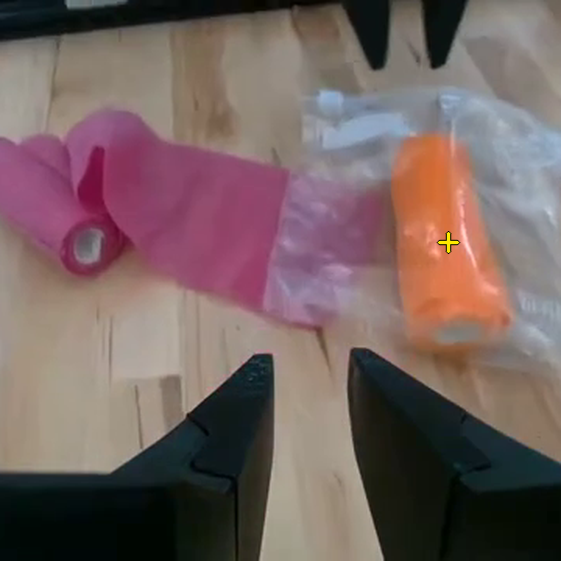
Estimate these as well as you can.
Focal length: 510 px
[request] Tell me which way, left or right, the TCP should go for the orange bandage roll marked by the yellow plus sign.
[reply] right
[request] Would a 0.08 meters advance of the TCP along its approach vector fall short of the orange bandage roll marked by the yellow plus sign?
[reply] yep
